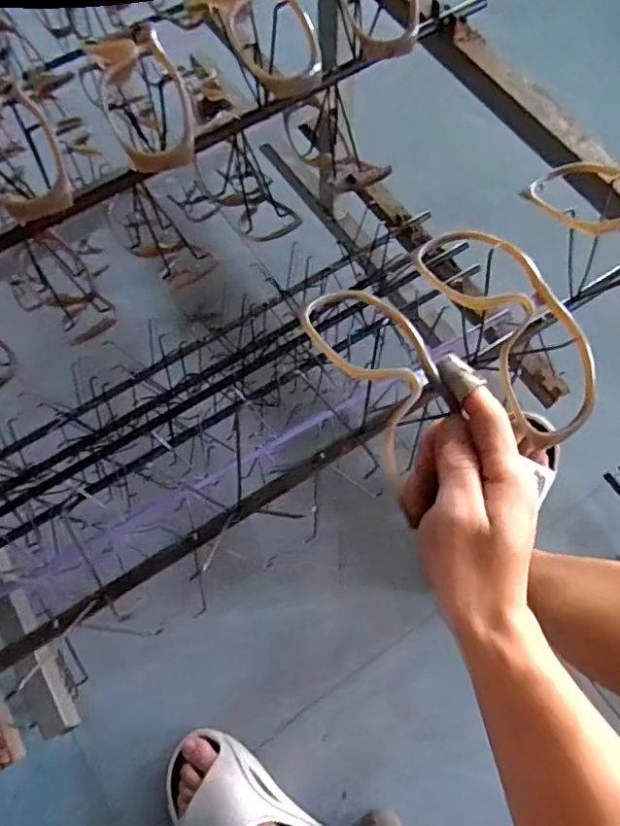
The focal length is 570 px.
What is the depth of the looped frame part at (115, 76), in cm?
38.2
